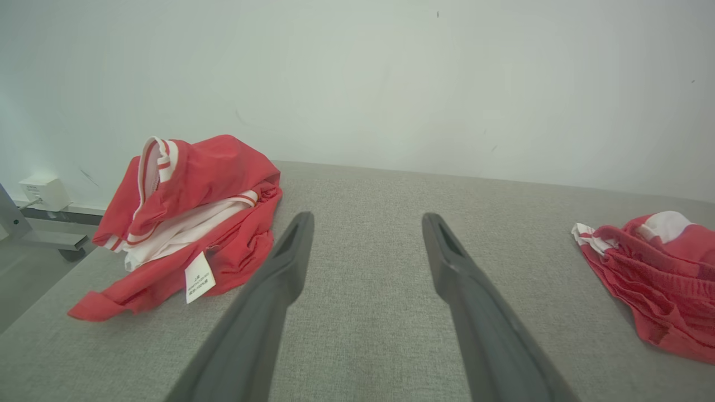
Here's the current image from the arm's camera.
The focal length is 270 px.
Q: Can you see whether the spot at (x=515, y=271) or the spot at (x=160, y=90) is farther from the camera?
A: the spot at (x=160, y=90)
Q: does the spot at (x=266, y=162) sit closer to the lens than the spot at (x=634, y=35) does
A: yes
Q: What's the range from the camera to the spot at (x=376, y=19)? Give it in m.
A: 0.498 metres
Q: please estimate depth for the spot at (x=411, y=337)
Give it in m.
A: 0.210 metres
